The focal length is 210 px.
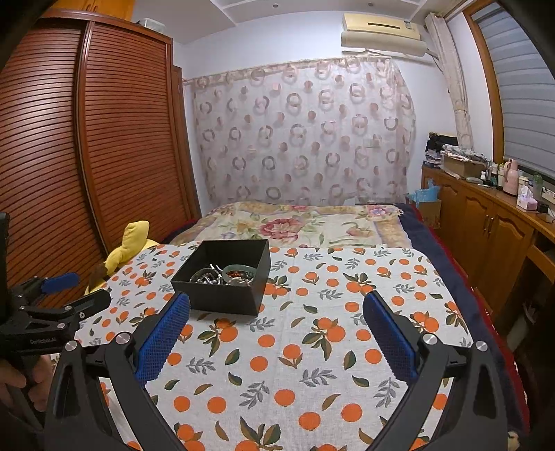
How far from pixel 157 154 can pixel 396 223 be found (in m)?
1.49

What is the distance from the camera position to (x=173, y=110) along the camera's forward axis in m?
1.14

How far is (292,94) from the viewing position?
1790 millimetres

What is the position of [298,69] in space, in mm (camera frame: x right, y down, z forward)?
(216, -1642, 1655)

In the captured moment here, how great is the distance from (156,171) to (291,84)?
5.106 ft

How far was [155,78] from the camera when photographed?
0.91 metres

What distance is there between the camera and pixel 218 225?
4.154 ft

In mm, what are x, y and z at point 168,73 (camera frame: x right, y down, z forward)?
(-729, -1081, 992)

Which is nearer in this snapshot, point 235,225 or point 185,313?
point 185,313

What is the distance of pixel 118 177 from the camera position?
2.652 ft

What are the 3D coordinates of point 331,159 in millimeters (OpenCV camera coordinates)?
(546, -746, 1999)

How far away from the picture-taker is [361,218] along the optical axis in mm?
1261

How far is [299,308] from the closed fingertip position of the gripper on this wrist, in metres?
0.18

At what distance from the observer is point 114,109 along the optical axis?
68.6cm

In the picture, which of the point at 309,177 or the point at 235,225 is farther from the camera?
the point at 309,177

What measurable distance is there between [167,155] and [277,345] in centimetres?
132.7

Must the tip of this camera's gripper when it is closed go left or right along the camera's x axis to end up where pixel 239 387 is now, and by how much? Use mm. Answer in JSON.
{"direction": "left", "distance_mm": 42}

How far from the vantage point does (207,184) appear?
2.37m

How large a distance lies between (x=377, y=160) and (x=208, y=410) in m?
2.23

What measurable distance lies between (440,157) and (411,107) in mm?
584

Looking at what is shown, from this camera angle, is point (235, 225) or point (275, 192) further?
point (275, 192)

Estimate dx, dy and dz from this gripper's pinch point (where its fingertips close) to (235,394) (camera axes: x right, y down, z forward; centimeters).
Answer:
(-4.5, 13.6, 5.0)

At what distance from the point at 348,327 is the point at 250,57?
2.47 metres

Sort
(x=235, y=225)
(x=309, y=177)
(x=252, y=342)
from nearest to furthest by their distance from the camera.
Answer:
(x=252, y=342) → (x=235, y=225) → (x=309, y=177)

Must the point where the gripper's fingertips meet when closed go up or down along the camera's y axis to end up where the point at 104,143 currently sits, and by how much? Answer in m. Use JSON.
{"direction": "up", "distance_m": 0.458}

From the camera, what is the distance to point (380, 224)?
114.6cm

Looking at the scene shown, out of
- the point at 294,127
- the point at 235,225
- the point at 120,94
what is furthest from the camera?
the point at 294,127
